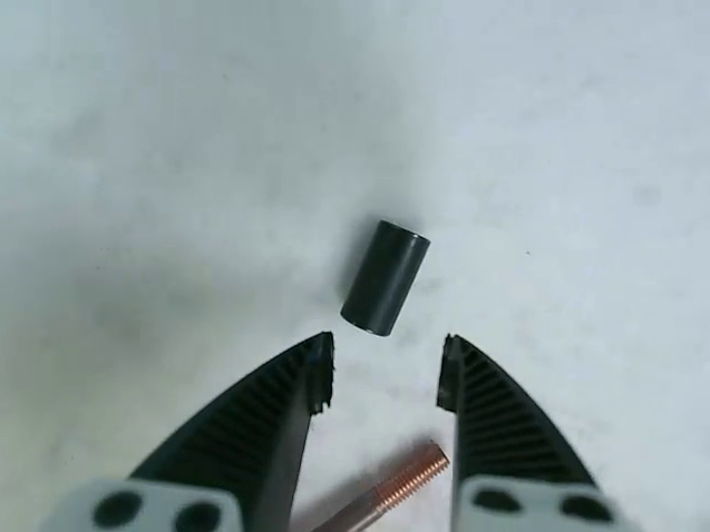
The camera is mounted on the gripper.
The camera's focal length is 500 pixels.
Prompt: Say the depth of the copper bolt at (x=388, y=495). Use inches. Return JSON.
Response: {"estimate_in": 6.6}

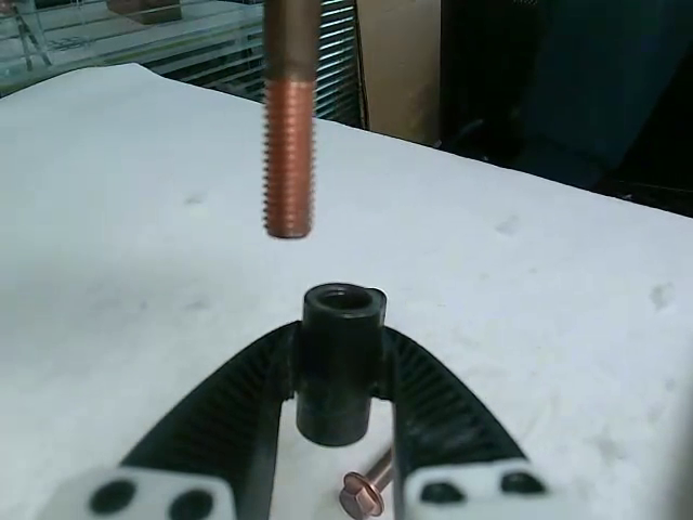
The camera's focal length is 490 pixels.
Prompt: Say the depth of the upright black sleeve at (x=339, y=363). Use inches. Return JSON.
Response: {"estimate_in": 4.6}

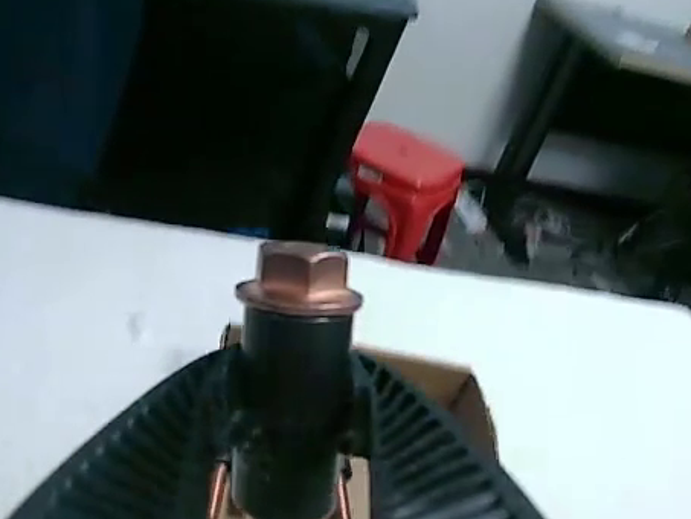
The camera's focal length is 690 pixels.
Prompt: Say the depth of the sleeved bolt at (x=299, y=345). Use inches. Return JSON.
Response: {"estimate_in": 4.6}

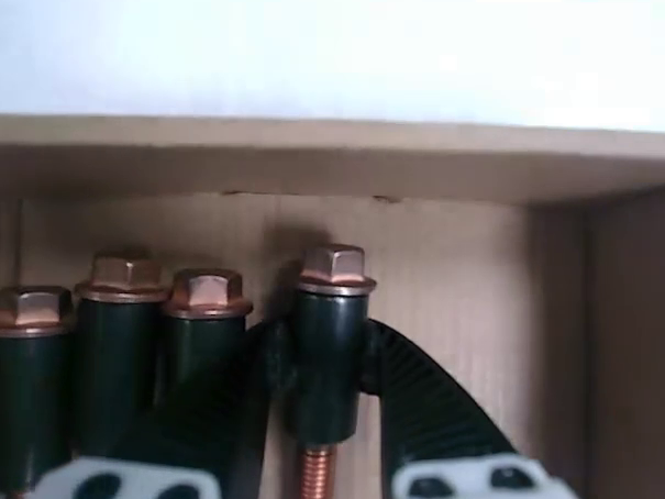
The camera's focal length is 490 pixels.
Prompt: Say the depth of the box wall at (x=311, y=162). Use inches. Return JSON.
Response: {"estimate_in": 3.9}

